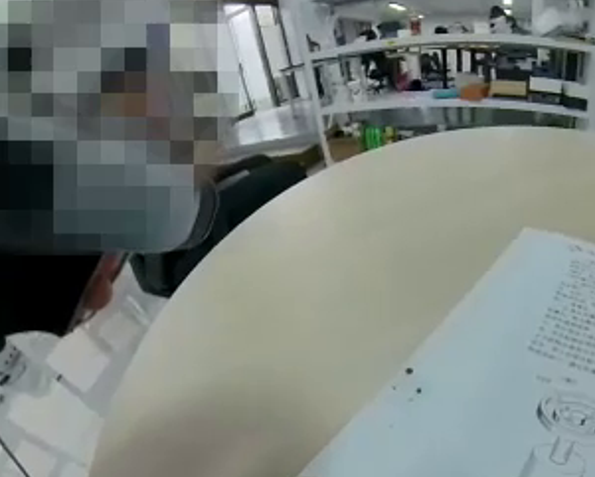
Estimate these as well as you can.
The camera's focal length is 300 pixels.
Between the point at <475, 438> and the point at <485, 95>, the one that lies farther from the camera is the point at <485, 95>.
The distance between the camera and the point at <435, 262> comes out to 19.5 cm.
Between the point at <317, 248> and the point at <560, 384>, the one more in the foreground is the point at <560, 384>.
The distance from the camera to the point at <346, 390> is 13.2 cm.
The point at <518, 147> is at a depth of 37.8 cm.
